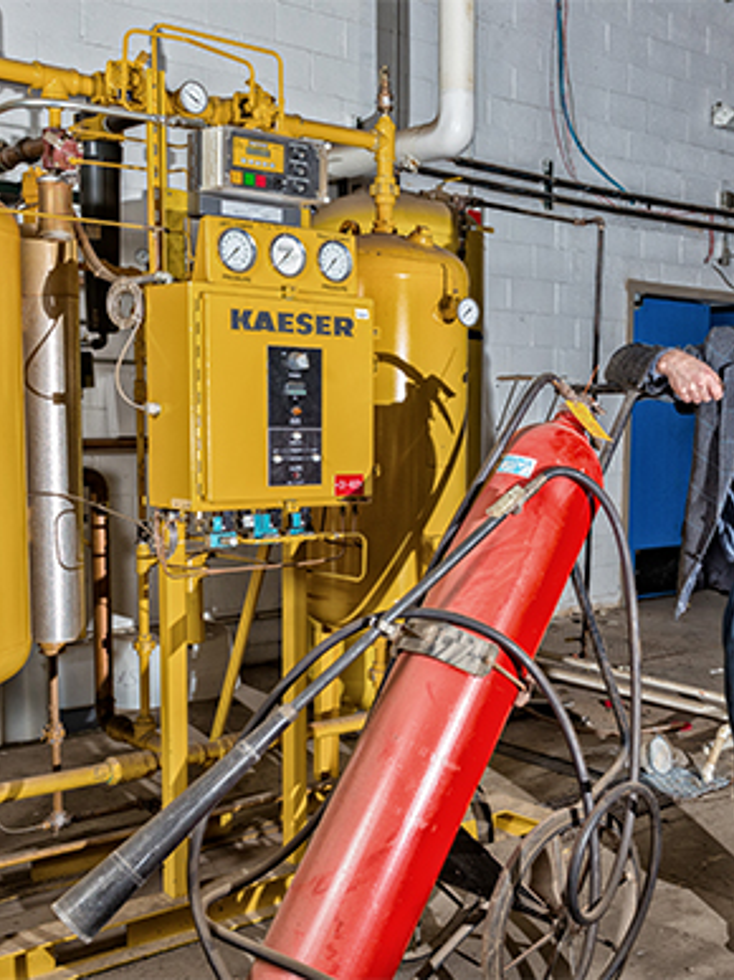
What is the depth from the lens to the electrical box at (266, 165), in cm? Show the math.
Edges: (191, 156), (324, 172)
Actual size parallel to the image plane ≈ 32.1 cm
Apparent size = √((324 - 191)² + (172 - 156)²) = 134 px
Focal length ≈ 1080 px
Distance from the camera = focal length × actual size / apparent size = 1080 × 32.1 / 134 = 258.7 cm
